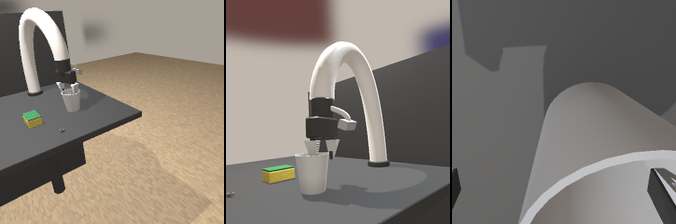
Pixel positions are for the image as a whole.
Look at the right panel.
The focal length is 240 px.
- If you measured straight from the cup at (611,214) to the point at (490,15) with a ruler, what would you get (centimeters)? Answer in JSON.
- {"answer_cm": 13.6}
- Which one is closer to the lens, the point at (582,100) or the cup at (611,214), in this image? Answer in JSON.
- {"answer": "point at (582,100)"}
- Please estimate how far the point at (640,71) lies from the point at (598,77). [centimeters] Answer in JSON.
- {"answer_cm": 2.6}
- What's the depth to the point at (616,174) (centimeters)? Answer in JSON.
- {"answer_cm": 17.1}
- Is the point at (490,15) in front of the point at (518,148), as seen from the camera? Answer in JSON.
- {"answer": true}
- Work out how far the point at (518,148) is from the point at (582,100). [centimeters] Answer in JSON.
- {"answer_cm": 7.5}
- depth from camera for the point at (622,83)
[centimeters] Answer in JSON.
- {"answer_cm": 16.5}
